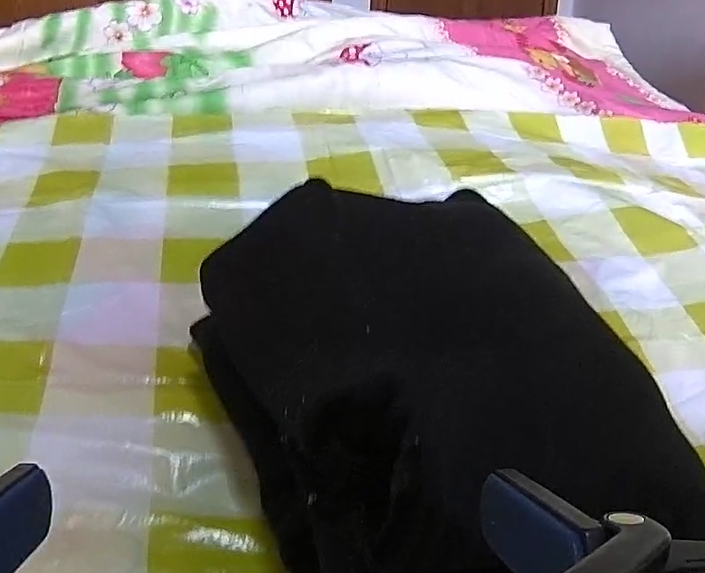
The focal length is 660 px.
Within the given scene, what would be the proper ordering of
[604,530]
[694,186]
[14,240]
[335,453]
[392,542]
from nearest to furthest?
[604,530] < [392,542] < [335,453] < [14,240] < [694,186]

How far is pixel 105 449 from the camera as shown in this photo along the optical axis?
27.5 cm

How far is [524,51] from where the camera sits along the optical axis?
97.7 centimetres

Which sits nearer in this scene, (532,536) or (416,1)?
(532,536)

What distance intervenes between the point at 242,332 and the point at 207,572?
4.23 inches

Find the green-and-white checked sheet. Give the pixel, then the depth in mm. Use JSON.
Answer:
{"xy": [13, 360], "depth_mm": 312}

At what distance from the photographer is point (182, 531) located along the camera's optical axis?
0.809 feet

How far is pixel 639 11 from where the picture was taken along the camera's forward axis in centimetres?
239.1

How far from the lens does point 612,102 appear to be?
702 mm

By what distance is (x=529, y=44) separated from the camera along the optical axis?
109.9cm

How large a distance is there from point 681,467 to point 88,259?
356 millimetres

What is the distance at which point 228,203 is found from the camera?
1.587ft

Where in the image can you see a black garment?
(420, 343)

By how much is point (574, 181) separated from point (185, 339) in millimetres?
350

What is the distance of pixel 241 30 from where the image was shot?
1.01m

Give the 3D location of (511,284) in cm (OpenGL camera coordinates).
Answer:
(8.0, 0.1, -32.4)

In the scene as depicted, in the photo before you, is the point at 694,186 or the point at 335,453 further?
the point at 694,186

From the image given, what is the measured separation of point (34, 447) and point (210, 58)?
0.69m

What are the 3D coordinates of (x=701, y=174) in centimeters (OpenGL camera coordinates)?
(39.3, 12.7, -65.7)
